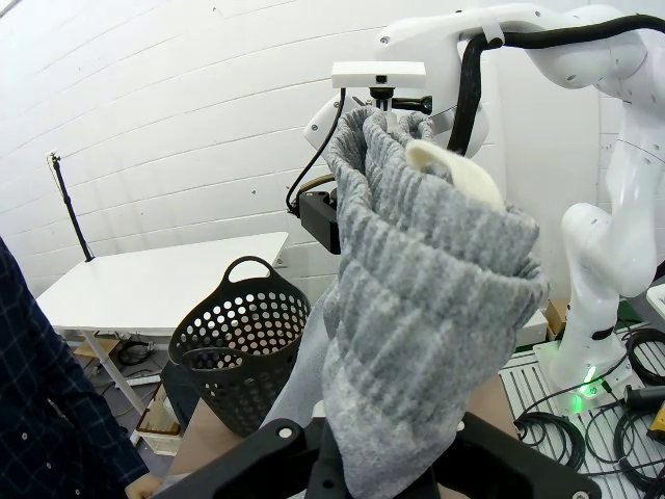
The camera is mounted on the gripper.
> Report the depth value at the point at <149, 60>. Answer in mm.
The depth is 1473 millimetres.
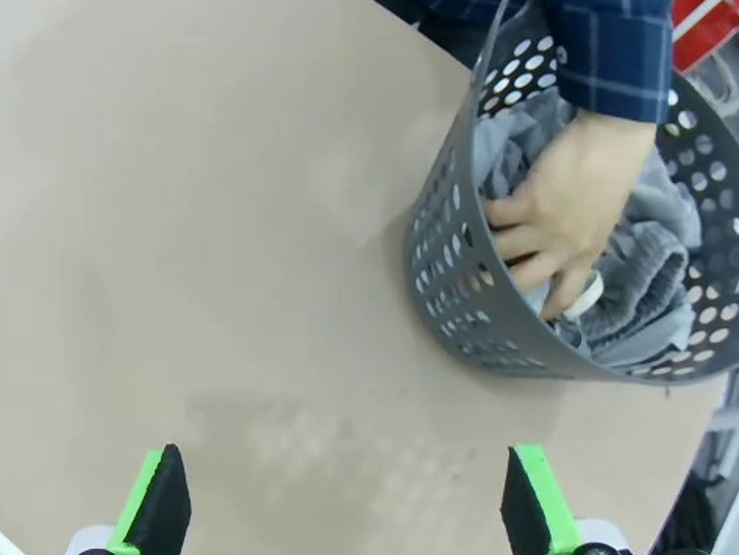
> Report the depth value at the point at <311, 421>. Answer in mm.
The depth is 425 millimetres.
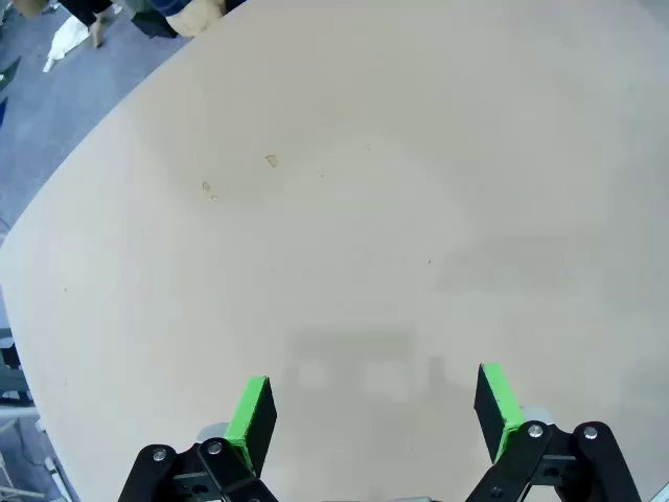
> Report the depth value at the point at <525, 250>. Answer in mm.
The depth is 225 millimetres.
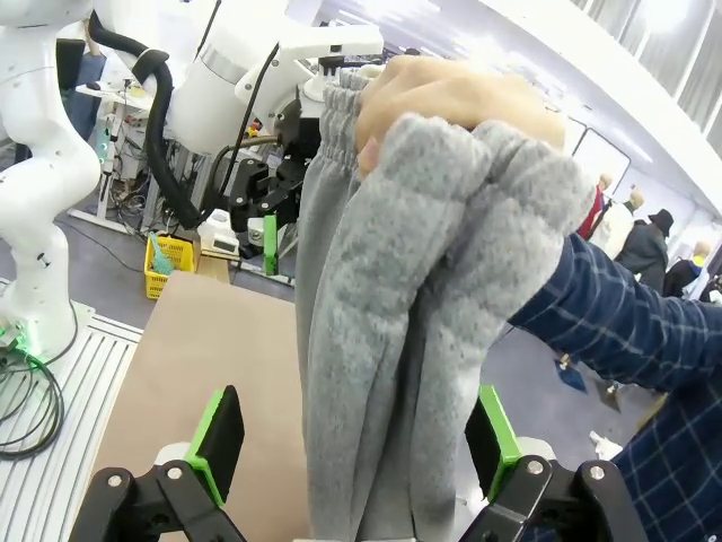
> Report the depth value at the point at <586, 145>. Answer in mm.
The depth is 4399 millimetres.
